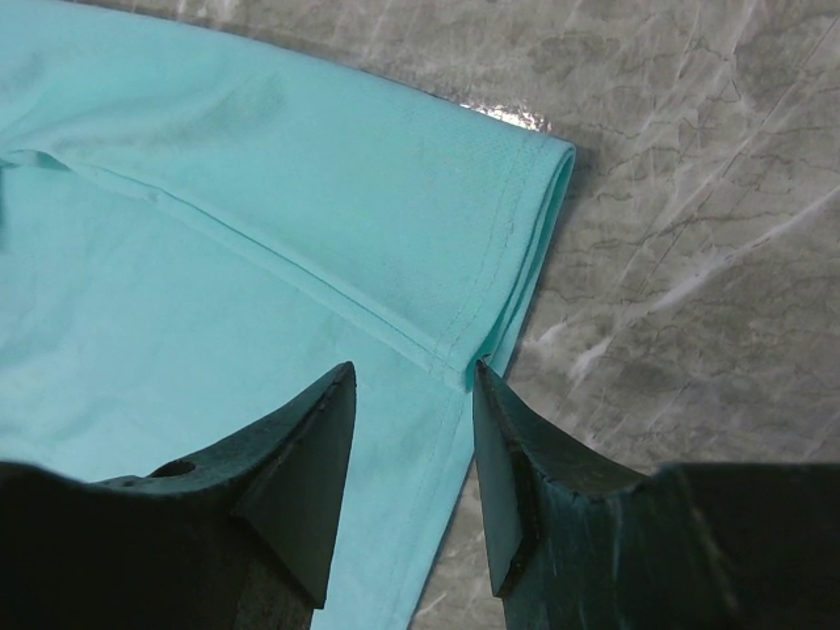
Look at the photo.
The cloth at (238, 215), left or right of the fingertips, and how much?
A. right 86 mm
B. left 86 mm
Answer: B.
